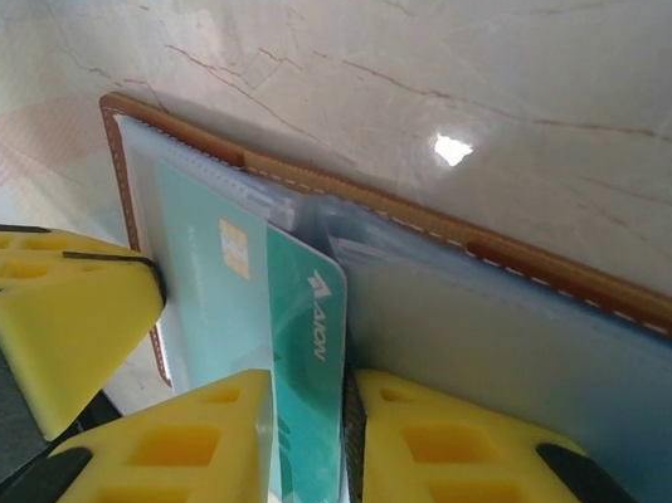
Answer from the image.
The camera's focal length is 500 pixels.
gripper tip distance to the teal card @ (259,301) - 0.020 m
